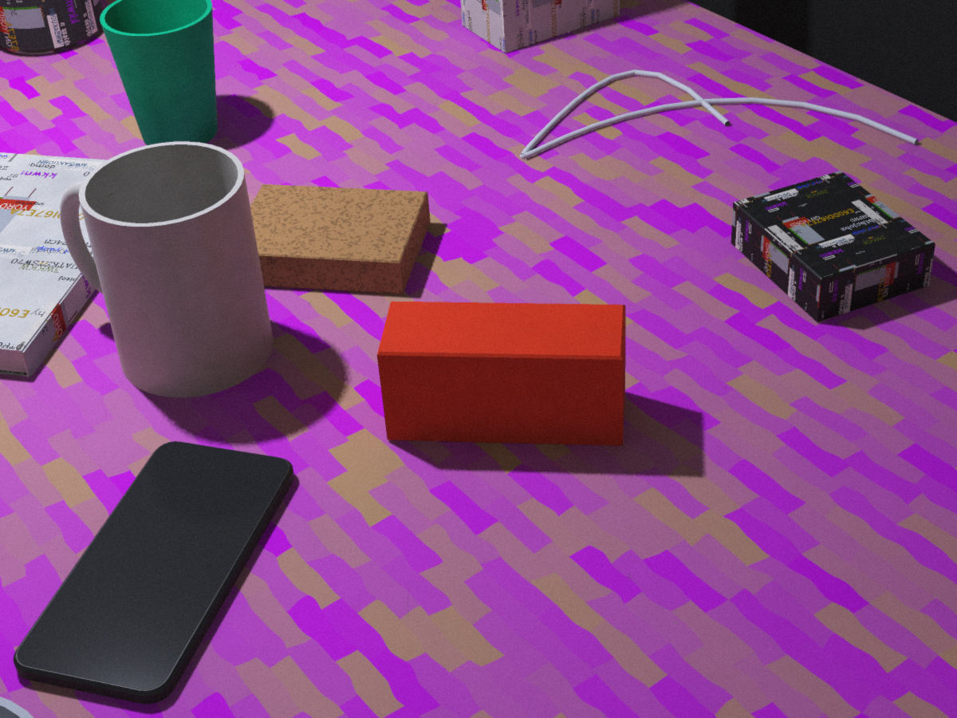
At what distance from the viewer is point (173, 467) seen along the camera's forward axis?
28.94 inches

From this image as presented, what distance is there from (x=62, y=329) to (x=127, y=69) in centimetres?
20.7

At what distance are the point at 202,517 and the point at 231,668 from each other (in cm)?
8.9

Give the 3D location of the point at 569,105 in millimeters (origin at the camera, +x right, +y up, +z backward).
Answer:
(61, 169, -1013)

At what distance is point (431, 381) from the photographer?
728 mm

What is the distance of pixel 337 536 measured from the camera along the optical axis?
0.702 metres

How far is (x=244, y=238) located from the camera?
76.5 centimetres

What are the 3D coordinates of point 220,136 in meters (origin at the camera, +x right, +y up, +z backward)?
(-0.173, 0.149, -1.015)

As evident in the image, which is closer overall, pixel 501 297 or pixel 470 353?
pixel 470 353

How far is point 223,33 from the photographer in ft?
3.747

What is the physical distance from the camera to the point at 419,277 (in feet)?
2.848

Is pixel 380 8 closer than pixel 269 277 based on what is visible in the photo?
No

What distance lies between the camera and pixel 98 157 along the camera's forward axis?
100.1 centimetres

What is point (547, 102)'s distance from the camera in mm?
1027

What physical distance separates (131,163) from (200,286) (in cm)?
8.6

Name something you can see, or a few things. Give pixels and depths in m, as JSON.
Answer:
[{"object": "mug", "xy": [175, 268], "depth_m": 0.744}, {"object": "cup", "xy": [166, 66], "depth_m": 0.956}]

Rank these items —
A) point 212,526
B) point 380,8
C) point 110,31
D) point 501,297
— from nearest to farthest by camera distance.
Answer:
point 212,526 < point 501,297 < point 110,31 < point 380,8

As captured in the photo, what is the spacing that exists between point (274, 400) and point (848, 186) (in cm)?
34.8
